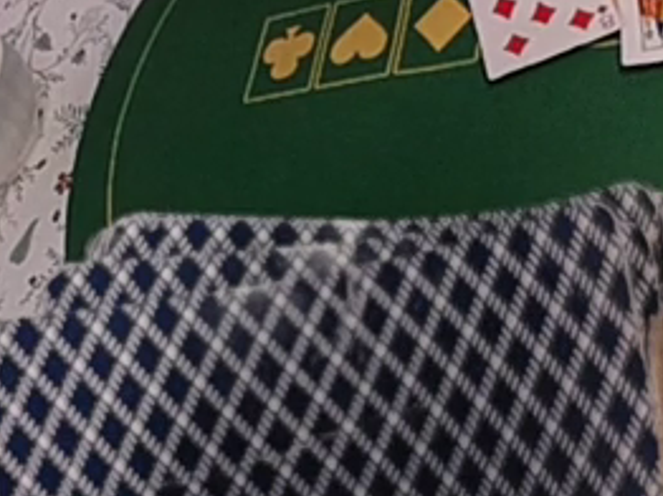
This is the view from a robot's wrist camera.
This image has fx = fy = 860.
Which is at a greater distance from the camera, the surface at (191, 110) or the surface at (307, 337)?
surface at (191, 110)
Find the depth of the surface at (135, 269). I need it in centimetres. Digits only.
6.8
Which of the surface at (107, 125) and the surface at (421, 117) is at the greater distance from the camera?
surface at (107, 125)
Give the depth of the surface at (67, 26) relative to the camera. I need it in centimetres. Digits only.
60.0
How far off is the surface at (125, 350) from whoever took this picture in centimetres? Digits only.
6.7
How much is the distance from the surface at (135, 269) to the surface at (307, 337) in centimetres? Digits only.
1.5
